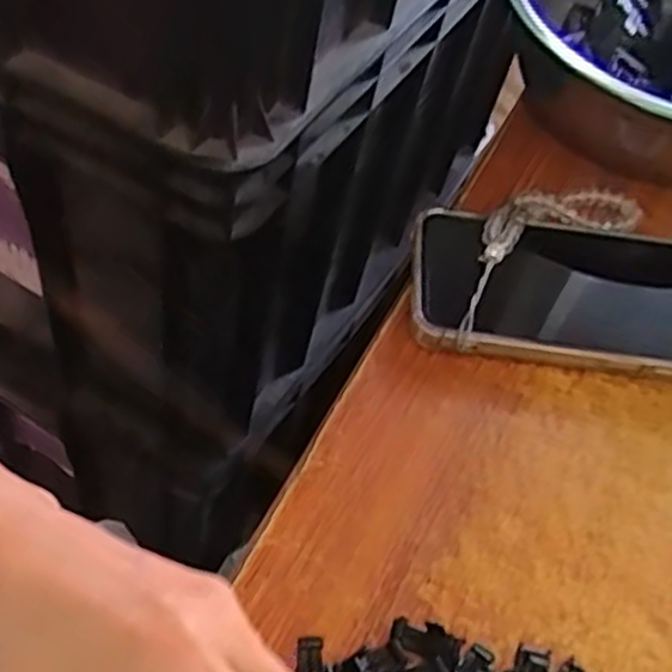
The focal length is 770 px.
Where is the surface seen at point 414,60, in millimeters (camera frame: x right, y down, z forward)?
(45, -173, 587)

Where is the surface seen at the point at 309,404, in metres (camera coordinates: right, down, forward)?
(-0.033, 0.081, 0.874)

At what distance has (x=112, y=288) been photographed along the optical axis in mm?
598

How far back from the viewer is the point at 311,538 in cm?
29.2

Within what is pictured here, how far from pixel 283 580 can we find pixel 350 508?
43 millimetres

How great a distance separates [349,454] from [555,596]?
0.314 ft

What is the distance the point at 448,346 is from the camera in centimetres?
36.2

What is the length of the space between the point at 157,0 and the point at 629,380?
28.2 cm

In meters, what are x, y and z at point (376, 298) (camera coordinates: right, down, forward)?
(0.035, -0.029, 0.818)

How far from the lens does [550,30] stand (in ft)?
1.394

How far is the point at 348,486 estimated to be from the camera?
31.3 centimetres

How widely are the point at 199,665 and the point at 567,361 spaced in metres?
0.241

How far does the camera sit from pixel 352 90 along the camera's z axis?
1.645 ft

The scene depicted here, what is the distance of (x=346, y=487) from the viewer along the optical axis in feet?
1.024

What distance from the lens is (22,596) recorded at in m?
0.180

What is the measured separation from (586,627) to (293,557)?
0.112m

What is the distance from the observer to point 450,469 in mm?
325
